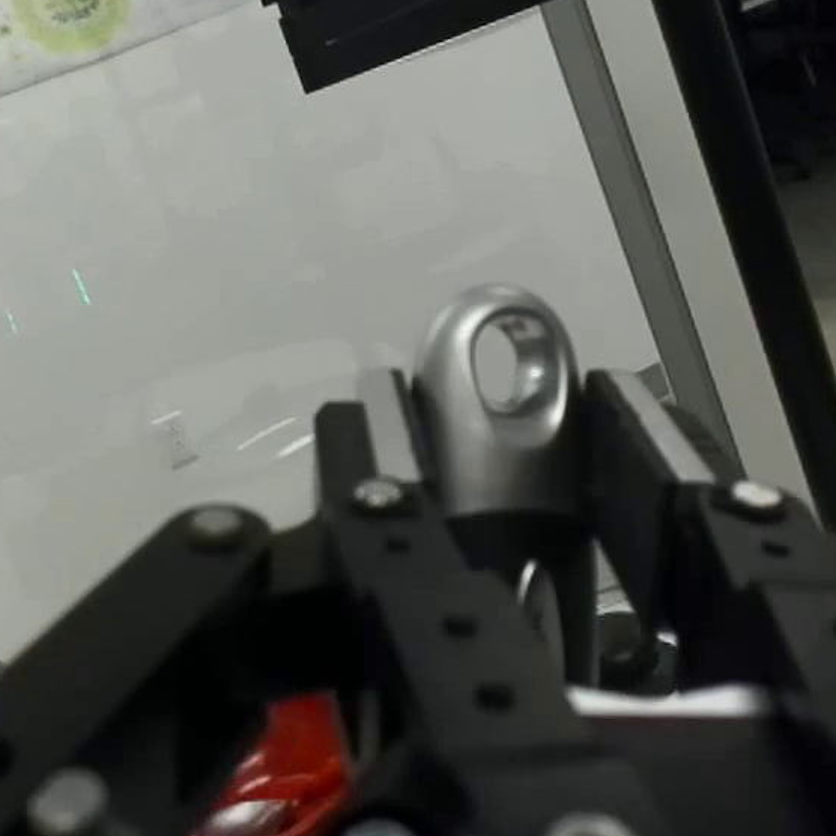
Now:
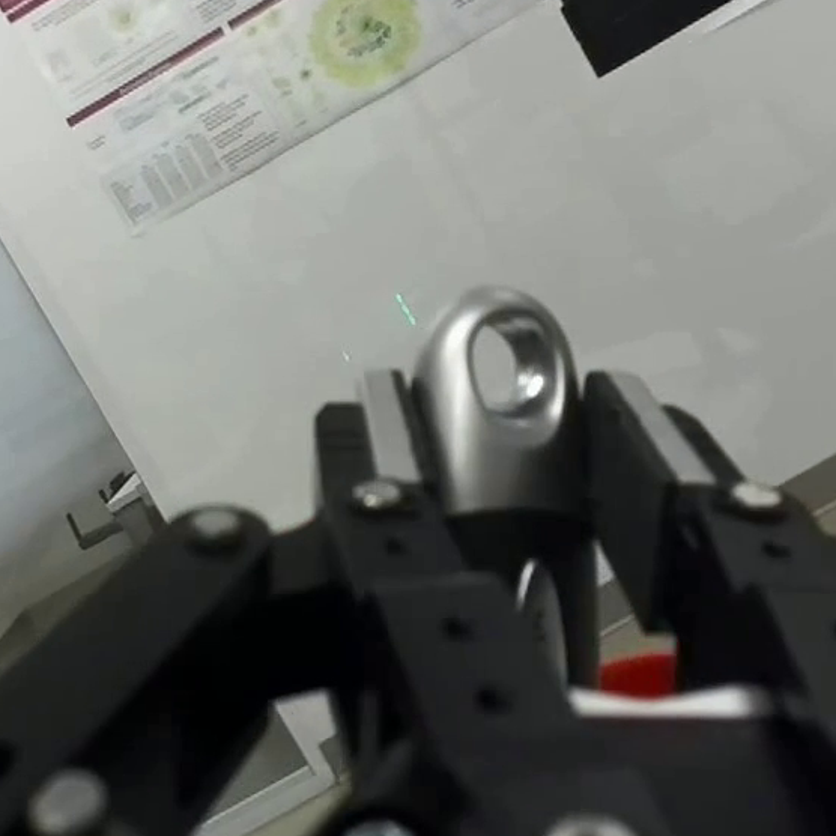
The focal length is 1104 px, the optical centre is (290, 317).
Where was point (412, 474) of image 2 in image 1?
on the gripper
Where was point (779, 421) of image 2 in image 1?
hidden
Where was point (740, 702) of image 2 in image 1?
on the gripper
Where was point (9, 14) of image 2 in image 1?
out of view
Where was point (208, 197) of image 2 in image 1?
out of view
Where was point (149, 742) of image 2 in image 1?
on the gripper
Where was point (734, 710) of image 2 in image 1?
on the gripper
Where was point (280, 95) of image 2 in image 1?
out of view
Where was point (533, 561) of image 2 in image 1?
on the gripper
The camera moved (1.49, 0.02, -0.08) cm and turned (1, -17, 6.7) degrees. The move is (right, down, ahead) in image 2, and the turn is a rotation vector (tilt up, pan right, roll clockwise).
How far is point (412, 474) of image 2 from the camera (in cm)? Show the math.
In image 1: it moves with the camera, so can't triangulate
Estimated depth ≈ 13.4 cm
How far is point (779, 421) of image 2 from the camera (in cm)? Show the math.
In image 1: hidden, so can't triangulate
Estimated depth ≈ 270.8 cm
